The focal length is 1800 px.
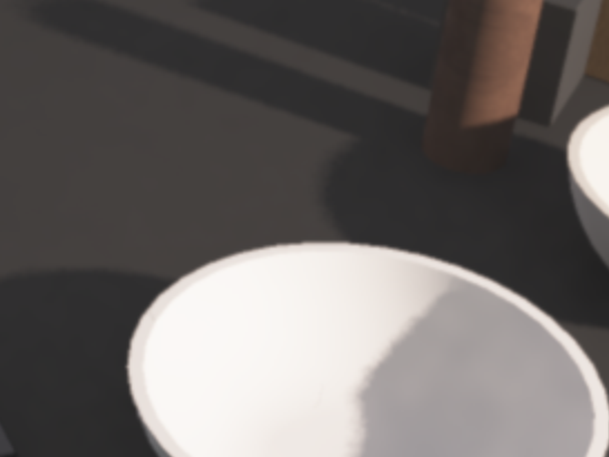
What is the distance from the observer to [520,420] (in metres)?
0.39

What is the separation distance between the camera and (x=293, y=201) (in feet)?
1.55

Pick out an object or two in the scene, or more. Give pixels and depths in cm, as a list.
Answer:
- bowl [366, 406]: 39.8 cm
- cylinder [485, 54]: 47.8 cm

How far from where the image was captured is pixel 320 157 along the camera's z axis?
1.624 feet

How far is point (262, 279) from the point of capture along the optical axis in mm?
399

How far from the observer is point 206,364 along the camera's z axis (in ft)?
1.27
